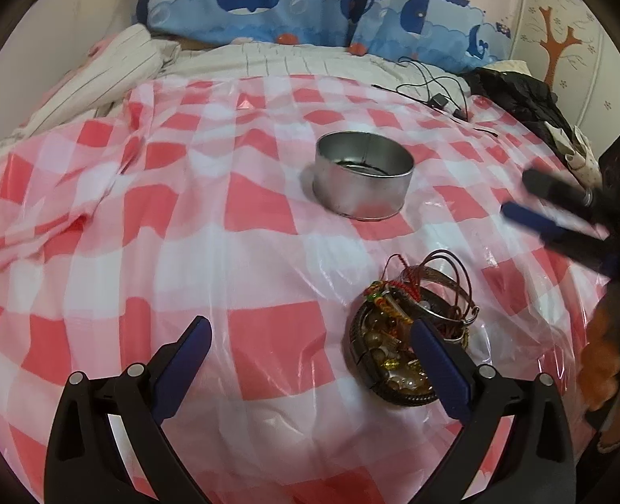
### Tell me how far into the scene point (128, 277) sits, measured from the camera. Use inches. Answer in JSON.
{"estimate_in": 5.2}

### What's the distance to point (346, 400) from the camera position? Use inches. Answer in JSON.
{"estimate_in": 4.6}

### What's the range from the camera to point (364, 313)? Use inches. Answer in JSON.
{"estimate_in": 5.7}

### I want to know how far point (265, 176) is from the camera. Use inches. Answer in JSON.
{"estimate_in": 8.4}

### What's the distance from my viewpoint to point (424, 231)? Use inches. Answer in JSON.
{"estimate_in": 8.1}

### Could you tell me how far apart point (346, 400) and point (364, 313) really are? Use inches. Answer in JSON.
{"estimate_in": 2.1}

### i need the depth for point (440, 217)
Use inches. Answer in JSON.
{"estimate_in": 8.6}

